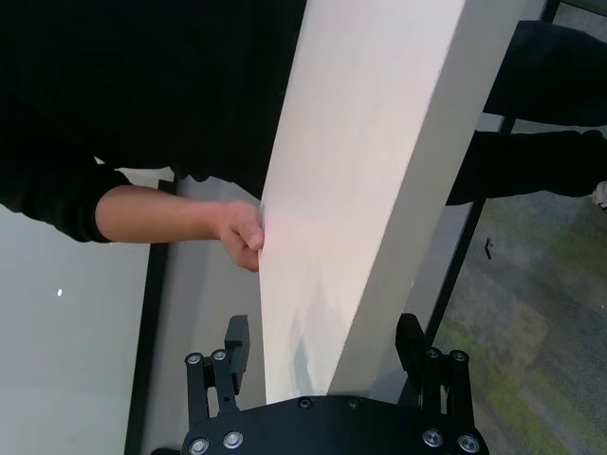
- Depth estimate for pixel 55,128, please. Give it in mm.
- 486mm.
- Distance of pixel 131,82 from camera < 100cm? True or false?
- True.
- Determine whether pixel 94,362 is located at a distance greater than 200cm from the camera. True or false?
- False.
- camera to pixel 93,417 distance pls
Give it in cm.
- 129.0cm.
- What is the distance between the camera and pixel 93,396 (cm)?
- 126.2cm.
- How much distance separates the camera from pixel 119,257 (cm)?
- 112.5cm.
